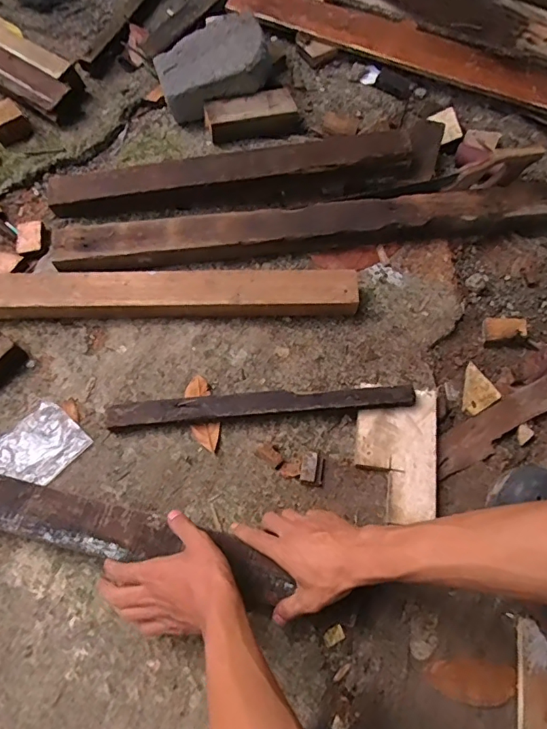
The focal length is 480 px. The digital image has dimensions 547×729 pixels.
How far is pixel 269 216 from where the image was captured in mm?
736

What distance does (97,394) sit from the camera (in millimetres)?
662

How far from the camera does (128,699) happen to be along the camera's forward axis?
0.521 meters

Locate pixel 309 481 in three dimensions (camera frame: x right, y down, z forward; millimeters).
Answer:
(45, 148, 608)

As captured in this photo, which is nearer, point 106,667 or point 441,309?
point 106,667

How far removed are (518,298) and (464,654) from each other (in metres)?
0.504

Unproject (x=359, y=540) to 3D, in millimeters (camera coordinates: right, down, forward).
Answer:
(83, 170, 464)

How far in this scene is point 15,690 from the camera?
52.7cm

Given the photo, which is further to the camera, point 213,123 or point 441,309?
point 213,123

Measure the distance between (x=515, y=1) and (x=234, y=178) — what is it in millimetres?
602

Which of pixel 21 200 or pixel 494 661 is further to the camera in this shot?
pixel 21 200

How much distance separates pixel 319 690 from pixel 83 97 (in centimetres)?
100.9

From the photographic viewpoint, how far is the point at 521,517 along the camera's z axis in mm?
355

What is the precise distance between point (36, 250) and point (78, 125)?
0.271m

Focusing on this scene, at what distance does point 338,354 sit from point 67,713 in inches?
20.80

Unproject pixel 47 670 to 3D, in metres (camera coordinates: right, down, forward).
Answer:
(-0.251, 0.339, 0.533)

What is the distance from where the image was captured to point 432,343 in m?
0.703

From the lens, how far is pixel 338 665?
540 mm

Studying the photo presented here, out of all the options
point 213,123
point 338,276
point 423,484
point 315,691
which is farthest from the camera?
point 213,123

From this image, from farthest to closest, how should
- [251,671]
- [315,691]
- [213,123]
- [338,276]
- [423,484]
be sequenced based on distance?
[213,123] > [338,276] > [423,484] > [315,691] > [251,671]

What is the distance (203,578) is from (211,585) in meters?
0.012

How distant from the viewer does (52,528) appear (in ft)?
1.809

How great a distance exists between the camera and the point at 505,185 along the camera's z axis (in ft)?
2.451
